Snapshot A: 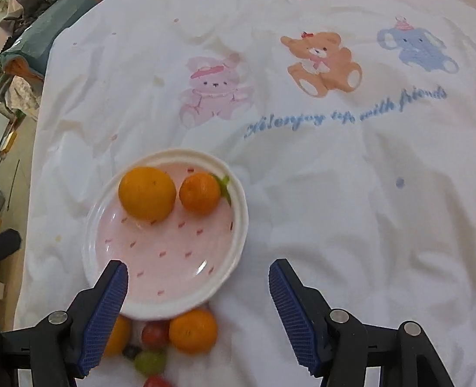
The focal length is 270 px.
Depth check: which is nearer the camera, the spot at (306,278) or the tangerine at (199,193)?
Depth-wise, of the spot at (306,278) and the tangerine at (199,193), the nearer is the spot at (306,278).
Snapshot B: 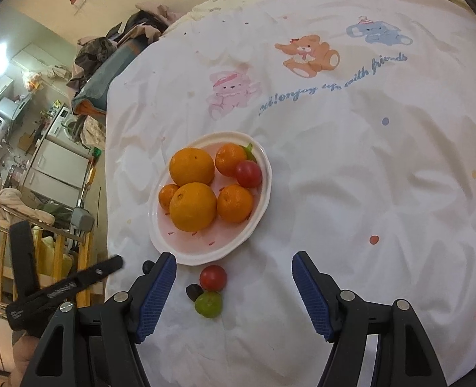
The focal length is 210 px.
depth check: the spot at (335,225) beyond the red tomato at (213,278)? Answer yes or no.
No.
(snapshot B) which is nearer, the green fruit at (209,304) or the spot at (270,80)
Between the green fruit at (209,304) and the spot at (270,80), the one closer to the camera is the green fruit at (209,304).
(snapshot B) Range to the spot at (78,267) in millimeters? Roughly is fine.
The distance from the camera to the spot at (78,267) is 1142 millimeters.
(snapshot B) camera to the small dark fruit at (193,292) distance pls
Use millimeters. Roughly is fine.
The photo places the small dark fruit at (193,292) at a depth of 227 millimeters.
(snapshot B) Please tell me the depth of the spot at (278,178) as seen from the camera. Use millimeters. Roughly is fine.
Seen from the camera, the spot at (278,178) lies at a depth of 244 millimeters.
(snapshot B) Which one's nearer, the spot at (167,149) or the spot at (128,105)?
Between the spot at (167,149) and the spot at (128,105), the one closer to the camera is the spot at (167,149).
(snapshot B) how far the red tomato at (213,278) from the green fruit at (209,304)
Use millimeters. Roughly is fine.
As the crow flies, the red tomato at (213,278) to the green fruit at (209,304) is 32 millimeters.
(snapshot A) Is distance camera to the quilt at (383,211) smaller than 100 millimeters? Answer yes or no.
No.
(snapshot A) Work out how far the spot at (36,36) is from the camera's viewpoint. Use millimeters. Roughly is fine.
The depth at the spot at (36,36) is 384 millimeters.
